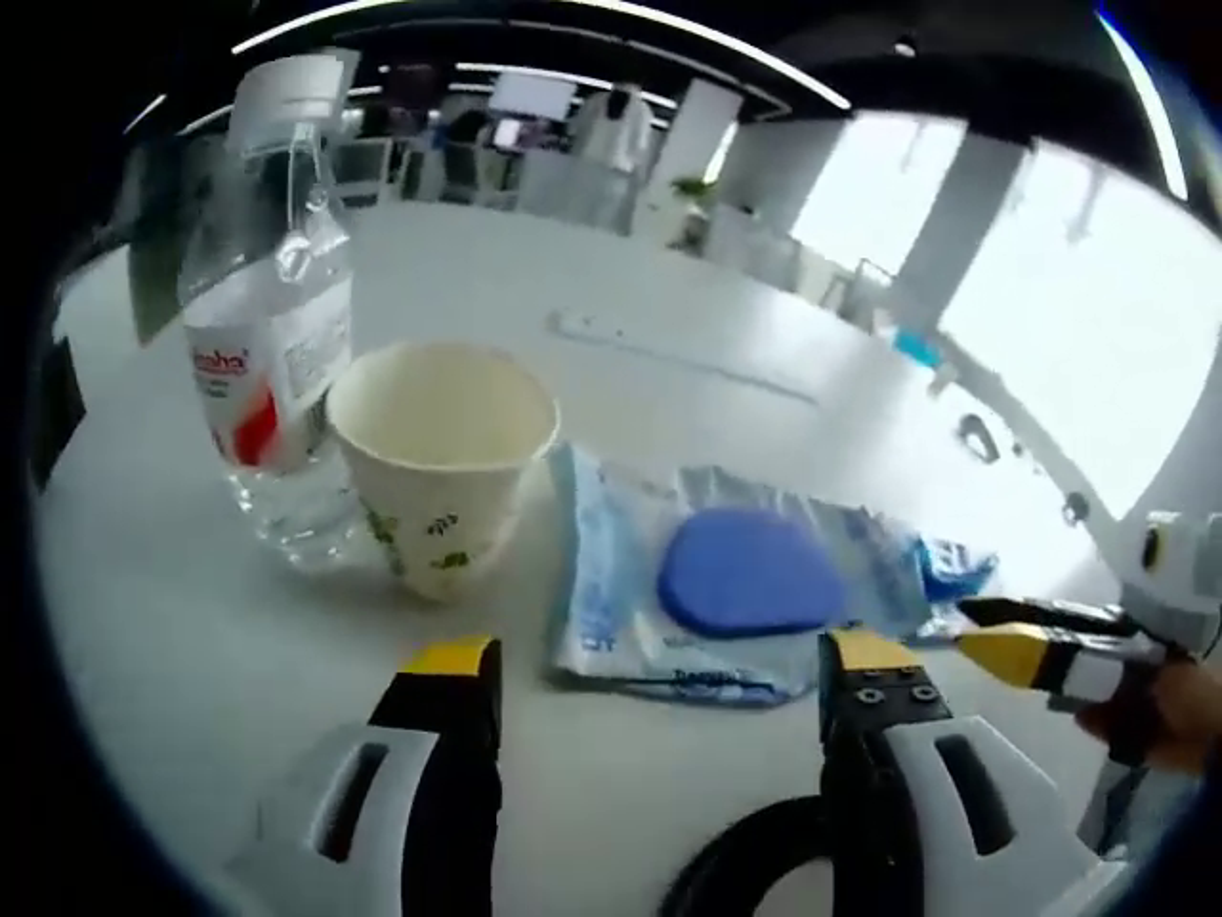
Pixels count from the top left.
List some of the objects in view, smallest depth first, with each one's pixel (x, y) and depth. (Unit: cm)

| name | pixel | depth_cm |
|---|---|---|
| white paper cup | [438, 442] | 12.3 |
| blue oval object | [726, 572] | 18.5 |

